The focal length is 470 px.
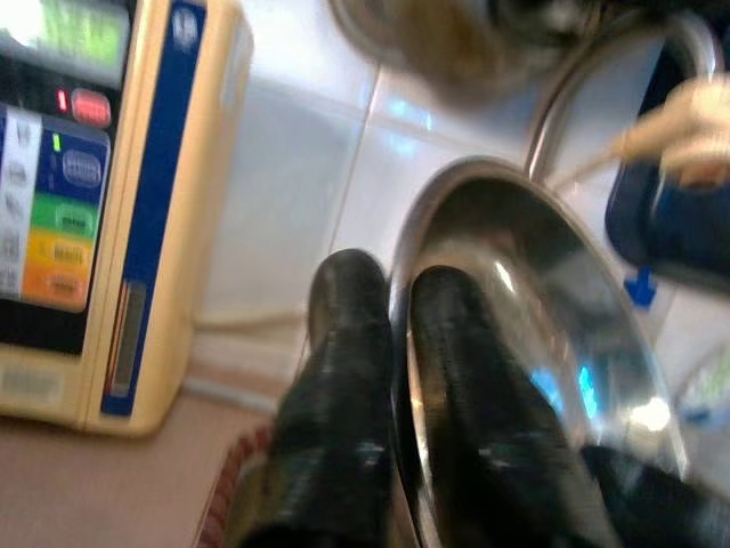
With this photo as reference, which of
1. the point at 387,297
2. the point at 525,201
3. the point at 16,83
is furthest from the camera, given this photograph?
the point at 16,83

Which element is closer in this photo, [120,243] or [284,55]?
[120,243]

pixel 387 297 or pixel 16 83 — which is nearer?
pixel 387 297

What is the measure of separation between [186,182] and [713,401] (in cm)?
54.9

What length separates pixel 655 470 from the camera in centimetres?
17.1

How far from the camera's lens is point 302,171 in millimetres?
436

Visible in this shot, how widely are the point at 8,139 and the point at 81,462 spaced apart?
193 millimetres

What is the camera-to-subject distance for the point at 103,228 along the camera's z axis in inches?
10.22

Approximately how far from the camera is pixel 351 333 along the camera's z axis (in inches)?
2.93

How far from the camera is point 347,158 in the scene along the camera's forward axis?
44.0cm

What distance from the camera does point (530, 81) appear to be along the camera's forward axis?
0.38 metres

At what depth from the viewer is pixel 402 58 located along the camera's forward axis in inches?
16.46

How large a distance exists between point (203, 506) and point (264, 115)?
32.1 centimetres

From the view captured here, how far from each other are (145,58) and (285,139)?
0.19 metres

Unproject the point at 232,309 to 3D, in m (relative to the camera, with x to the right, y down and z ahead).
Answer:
(-0.131, 0.033, 0.449)

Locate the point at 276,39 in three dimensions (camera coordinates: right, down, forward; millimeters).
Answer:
(-80, -213, 409)

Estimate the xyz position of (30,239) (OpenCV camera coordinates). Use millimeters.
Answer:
(-186, -21, 253)

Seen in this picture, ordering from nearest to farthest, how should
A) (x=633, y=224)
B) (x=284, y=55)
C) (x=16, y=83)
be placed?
(x=16, y=83) < (x=284, y=55) < (x=633, y=224)

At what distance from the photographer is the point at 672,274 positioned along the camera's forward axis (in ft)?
1.59

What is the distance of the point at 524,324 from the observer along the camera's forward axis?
0.20 metres

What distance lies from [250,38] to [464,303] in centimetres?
26.6

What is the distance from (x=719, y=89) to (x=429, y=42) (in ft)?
0.62

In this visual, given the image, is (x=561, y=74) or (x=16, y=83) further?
(x=561, y=74)
